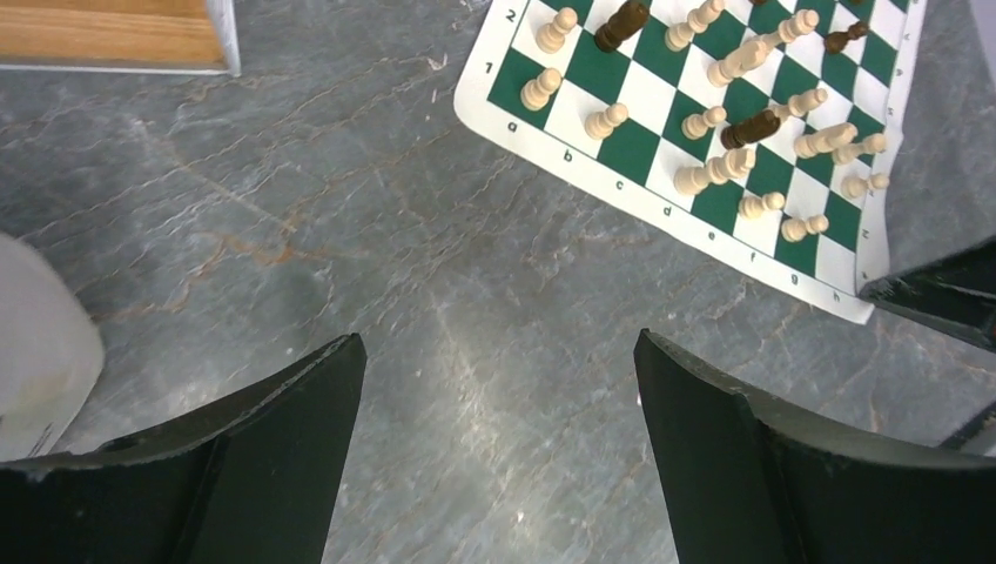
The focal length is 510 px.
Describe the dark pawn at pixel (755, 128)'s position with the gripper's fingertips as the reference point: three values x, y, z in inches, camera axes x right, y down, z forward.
(6.2, -4.6, 6.6)
